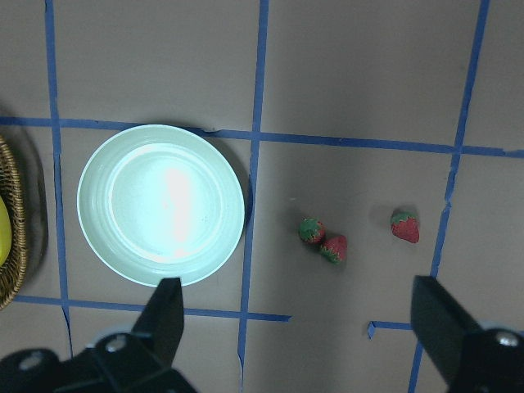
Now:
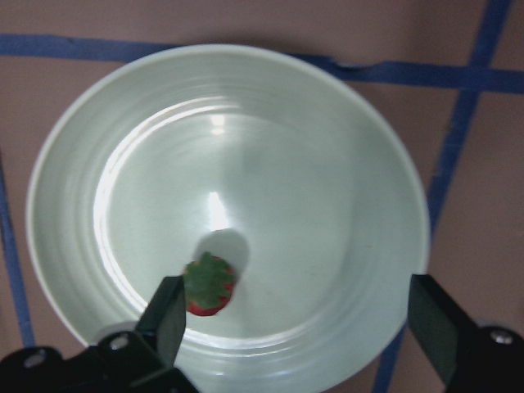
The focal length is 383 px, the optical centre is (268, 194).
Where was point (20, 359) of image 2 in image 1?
on the gripper
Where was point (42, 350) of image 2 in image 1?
on the gripper
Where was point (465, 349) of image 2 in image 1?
on the gripper
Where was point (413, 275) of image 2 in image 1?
on the gripper
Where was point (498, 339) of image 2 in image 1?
on the gripper
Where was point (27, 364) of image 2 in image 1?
on the gripper
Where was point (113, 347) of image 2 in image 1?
on the gripper
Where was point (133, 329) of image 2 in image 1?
on the gripper
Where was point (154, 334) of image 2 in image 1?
on the gripper
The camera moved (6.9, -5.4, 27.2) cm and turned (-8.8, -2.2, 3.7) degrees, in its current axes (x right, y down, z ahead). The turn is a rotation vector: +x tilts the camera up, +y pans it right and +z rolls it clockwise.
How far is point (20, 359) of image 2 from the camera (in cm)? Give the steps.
In image 1: it moves with the camera, so can't triangulate
Depth: about 9.2 cm
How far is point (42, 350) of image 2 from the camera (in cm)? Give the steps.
In image 1: it moves with the camera, so can't triangulate
Depth: about 9.6 cm
